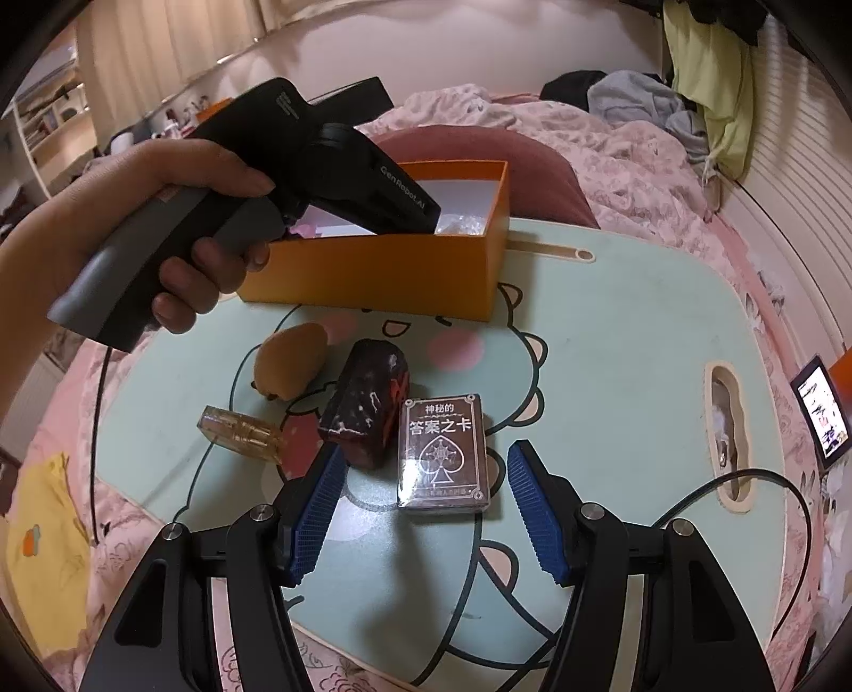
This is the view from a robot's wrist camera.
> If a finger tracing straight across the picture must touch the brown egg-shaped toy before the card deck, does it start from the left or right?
left
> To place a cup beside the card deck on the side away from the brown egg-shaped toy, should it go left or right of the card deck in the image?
right
